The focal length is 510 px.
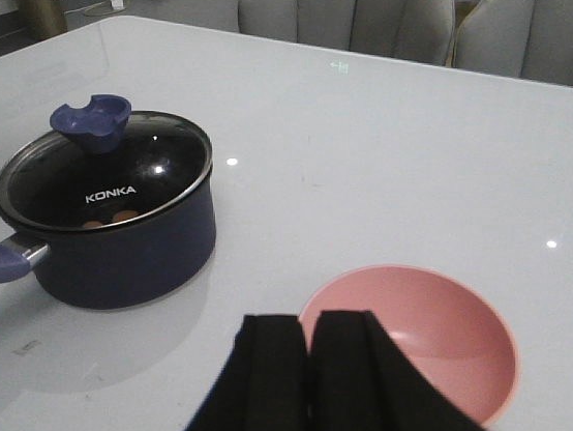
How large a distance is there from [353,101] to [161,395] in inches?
19.87

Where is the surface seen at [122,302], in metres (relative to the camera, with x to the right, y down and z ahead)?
(-0.131, 0.069, 0.414)

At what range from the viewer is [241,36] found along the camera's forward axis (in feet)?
3.188

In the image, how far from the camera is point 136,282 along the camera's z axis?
1.323ft

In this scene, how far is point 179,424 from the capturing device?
0.341 metres

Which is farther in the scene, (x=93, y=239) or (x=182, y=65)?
(x=182, y=65)

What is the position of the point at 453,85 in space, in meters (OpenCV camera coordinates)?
(0.249, -0.193, 0.756)

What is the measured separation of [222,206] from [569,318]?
332 mm

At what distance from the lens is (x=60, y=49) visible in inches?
37.03

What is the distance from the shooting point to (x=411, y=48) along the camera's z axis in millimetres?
1047

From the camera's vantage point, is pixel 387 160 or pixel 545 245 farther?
pixel 387 160

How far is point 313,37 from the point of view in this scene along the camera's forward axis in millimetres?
1194

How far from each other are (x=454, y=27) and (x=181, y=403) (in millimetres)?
875

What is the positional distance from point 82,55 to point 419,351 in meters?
0.806

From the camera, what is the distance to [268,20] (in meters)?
1.161

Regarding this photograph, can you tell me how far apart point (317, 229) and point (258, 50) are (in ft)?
1.696

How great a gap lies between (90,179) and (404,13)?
864 mm

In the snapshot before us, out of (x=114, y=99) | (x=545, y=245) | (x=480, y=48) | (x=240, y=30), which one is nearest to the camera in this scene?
(x=114, y=99)

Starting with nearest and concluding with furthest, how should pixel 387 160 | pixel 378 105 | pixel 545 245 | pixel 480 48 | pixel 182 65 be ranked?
1. pixel 545 245
2. pixel 387 160
3. pixel 378 105
4. pixel 182 65
5. pixel 480 48

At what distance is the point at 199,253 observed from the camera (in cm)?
44.2

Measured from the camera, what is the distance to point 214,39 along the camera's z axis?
0.961m

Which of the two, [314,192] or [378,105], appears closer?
[314,192]

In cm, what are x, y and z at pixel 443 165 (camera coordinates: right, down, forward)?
(18.1, -5.8, 58.5)
